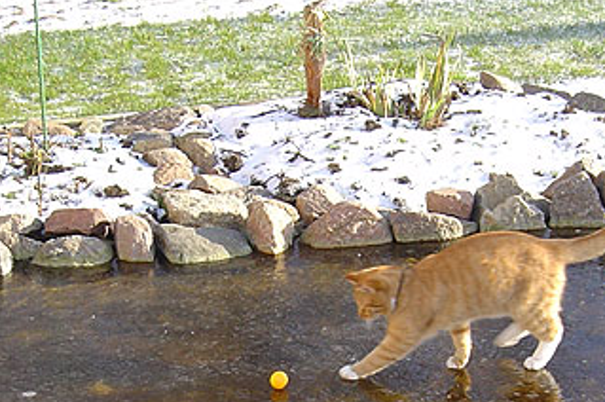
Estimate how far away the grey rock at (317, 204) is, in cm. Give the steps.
Opposite edges: (300, 217), (337, 192)
True span ≈ 28.3 cm
Apparent span = √((337 − 300)² + (217 − 192)²) = 45 px
Focal length ≈ 1360 px
Distance from the camera = focal length × true span ÷ apparent span = 1360 × 28.3 ÷ 45 = 855.3 cm
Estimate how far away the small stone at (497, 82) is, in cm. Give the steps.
Opposite edges: (478, 77), (522, 91)
True span ≈ 34.3 cm
Apparent span = √((522 − 478)² + (91 − 77)²) = 46 px
Distance from the camera = focal length × true span ÷ apparent span = 1360 × 34.3 ÷ 46 = 1014.1 cm
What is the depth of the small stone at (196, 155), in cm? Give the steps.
Opposite edges: (180, 135), (213, 173)
True span ≈ 35.1 cm
Apparent span = √((213 − 180)² + (173 − 135)²) = 50 px
Distance from the camera = focal length × true span ÷ apparent span = 1360 × 35.1 ÷ 50 = 954.7 cm
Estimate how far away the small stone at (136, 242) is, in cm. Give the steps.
Opposite edges: (133, 214), (133, 264)
True span ≈ 30.7 cm
Apparent span = 264 − 214 = 50 px
Distance from the camera = focal length × true span ÷ apparent span = 1360 × 30.7 ÷ 50 = 835.0 cm
